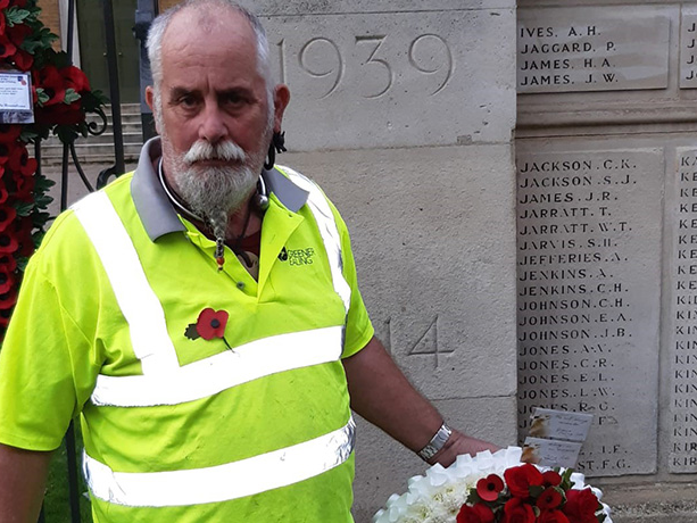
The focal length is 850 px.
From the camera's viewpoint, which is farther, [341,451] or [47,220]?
[47,220]

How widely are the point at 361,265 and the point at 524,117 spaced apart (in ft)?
3.23

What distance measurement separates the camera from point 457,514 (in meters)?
2.06

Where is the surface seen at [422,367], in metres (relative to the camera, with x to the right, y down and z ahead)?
(0.30, 0.43, 3.42)

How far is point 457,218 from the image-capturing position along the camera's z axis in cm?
334

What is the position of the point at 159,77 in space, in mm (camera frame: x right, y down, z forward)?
(-386, -375, 1740)

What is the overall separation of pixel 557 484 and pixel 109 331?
1.11 metres

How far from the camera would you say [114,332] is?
1.67m

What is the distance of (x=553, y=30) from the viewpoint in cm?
359

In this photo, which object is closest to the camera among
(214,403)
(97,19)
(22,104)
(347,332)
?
(214,403)

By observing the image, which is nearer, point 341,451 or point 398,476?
point 341,451

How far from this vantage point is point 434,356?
342 centimetres

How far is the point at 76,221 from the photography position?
1.73 meters

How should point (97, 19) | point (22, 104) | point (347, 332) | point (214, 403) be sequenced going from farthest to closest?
point (97, 19) > point (22, 104) > point (347, 332) > point (214, 403)

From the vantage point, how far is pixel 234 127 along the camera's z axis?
175cm

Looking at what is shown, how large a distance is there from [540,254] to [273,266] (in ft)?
6.94

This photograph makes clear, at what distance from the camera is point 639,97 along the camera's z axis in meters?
3.68

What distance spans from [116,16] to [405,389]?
1504 centimetres

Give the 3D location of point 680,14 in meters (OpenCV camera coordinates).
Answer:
(1.40, -1.04, 3.61)

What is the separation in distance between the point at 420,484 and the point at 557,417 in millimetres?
502

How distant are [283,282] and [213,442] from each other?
1.23 ft

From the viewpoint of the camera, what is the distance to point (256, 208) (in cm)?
194

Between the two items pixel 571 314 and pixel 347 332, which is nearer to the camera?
pixel 347 332
